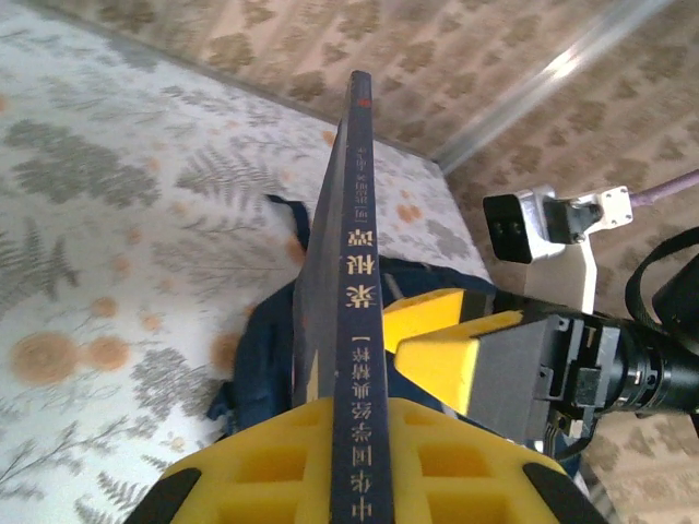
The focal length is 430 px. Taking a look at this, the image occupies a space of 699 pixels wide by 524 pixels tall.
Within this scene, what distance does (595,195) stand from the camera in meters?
0.22

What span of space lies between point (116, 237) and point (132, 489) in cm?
21.2

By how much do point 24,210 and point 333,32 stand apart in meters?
0.48

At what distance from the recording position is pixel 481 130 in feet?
3.10

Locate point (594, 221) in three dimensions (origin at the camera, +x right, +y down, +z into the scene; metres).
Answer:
(0.125, -0.022, 0.218)

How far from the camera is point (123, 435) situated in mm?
315

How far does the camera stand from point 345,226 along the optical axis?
0.314ft

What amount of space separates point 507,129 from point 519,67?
133 mm

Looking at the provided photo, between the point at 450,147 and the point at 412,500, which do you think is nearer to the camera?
the point at 412,500

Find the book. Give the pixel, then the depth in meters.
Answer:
(359, 251), 0.091 meters

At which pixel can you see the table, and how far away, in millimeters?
(89,209), 381 millimeters

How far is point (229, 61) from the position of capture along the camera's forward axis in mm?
621

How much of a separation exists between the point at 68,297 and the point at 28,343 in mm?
45

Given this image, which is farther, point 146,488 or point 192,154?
point 192,154

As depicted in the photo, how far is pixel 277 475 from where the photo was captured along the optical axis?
0.238 ft

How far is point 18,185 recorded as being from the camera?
35.1 centimetres

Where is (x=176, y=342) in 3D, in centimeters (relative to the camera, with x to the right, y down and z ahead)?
(-15.7, 7.0, 37.5)

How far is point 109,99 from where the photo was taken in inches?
17.92

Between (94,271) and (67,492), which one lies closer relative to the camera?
(67,492)

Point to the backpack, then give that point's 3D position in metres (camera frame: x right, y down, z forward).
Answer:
[263, 372], at (-0.075, 0.092, 0.355)
